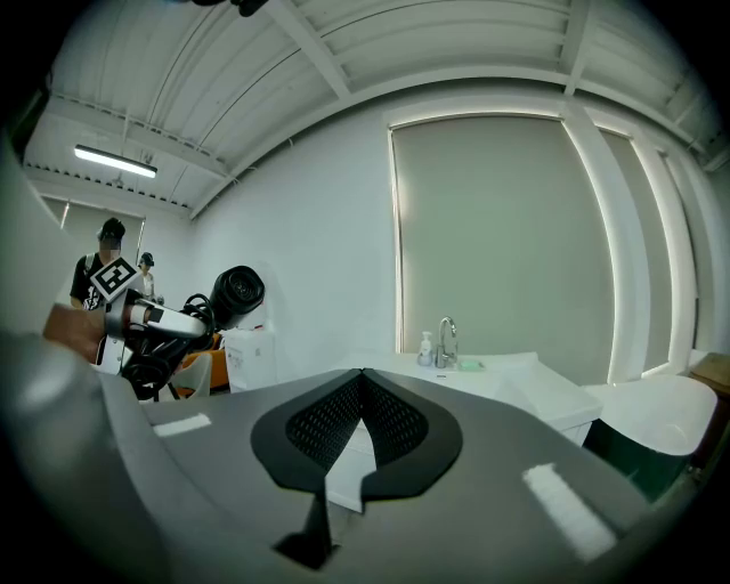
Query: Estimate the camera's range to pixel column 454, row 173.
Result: about 918 mm
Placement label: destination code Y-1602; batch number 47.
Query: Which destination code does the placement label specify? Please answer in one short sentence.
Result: The placement label specifies destination code Y-1602.
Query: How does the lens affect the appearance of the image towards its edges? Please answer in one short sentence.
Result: The wide-angle lens bends straight lines and leaves the corners dark.
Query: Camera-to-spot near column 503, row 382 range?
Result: about 477 mm
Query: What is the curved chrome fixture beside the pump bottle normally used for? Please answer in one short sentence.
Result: It is a tap, which is normally used to dispense water.
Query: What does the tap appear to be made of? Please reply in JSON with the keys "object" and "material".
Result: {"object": "tap", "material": "metal"}
